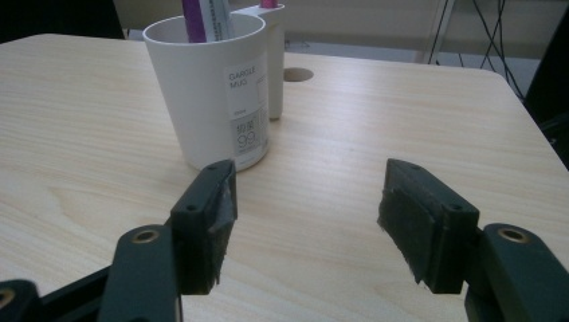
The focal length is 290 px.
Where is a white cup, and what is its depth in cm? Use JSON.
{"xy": [210, 73], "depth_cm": 16.6}
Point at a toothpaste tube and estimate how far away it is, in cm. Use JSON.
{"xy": [204, 26], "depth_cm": 16.6}
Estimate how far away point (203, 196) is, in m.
0.076
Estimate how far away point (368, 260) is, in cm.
16.1
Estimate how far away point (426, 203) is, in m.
0.077
